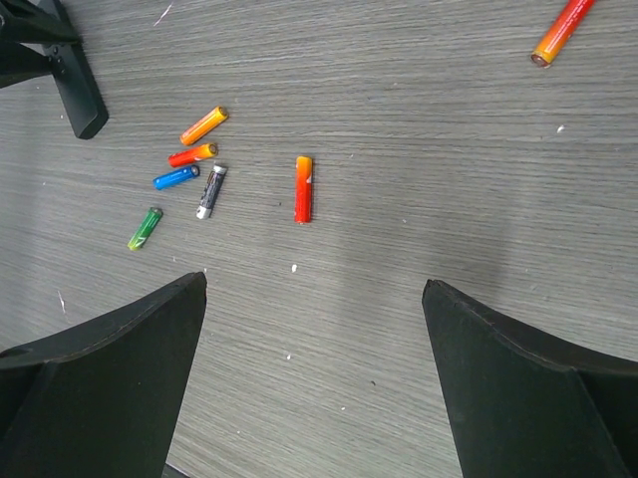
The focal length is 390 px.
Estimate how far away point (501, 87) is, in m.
0.205
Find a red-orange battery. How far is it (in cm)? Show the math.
Position in the image: (304, 163)
Edge pixels: (303, 222), (304, 156)
Size in the image = sqrt((304 - 303)**2 + (222 - 156)**2) = 66 px
Actual size ~ 4.2 cm
Depth = focal length * actual size / size in the image = 390 * 4.2 / 66 = 24.8 cm
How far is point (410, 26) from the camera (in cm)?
22.6
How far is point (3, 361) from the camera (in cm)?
6.6
